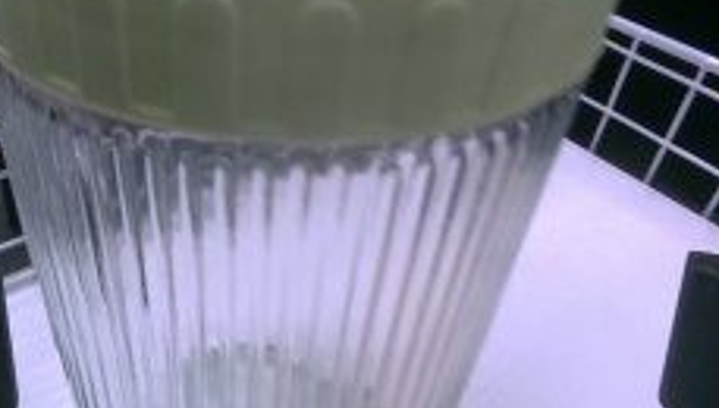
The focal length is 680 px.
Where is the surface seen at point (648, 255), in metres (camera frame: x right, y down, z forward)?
(0.098, 0.018, 0.250)

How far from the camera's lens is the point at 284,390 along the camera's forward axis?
0.093m

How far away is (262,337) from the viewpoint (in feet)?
0.281

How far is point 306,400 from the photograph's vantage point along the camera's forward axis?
95 mm

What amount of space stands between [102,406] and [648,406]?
0.155 metres

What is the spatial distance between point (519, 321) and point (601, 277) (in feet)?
0.129

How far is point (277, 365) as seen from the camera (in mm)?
89

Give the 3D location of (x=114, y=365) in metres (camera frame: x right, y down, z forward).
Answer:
(-0.035, 0.023, 0.094)

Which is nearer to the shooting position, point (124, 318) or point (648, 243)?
point (124, 318)

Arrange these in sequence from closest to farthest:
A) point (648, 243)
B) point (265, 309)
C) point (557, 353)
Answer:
point (265, 309) → point (557, 353) → point (648, 243)

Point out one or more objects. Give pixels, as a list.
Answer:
- ribbed clear glass jar [281, 327]

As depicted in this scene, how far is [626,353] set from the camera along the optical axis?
8.37 inches

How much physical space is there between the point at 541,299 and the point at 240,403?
15.1cm

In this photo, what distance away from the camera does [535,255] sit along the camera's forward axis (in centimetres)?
24.2

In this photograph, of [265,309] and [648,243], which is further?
[648,243]

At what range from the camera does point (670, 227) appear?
0.264 m

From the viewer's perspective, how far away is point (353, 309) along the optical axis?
0.085 meters
